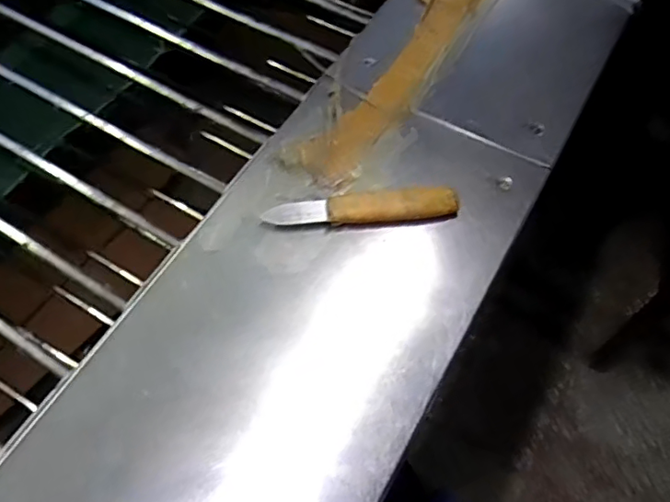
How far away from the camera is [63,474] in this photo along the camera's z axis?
38.3cm

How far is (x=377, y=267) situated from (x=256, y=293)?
98 millimetres

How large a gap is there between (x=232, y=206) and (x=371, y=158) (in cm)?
13.1

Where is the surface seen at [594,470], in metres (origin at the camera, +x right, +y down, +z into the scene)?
(0.480, 0.405, 1.058)

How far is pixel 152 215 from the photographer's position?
113.6 centimetres

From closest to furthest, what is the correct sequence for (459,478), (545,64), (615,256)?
(545,64)
(459,478)
(615,256)

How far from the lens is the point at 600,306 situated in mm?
1222

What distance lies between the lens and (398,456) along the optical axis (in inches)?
15.33

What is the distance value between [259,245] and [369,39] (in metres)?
0.26

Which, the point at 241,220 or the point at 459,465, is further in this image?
the point at 459,465

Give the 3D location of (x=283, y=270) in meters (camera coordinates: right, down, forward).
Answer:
(-0.042, 0.016, 0.460)

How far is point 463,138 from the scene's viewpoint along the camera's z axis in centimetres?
52.8

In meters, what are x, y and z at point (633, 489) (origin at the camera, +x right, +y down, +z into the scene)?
(0.545, 0.436, 1.047)

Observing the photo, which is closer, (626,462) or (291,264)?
(291,264)

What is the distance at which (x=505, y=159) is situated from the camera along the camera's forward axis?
1.671ft

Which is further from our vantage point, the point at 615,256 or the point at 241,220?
the point at 615,256

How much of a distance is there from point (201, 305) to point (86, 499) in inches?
5.99

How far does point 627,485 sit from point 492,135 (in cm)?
84.4

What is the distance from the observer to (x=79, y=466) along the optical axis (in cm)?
38.4

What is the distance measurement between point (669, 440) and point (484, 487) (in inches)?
14.66

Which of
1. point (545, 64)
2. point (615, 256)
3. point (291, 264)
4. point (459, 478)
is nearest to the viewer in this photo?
point (291, 264)

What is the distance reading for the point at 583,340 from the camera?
120.1 centimetres

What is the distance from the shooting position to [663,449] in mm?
1080
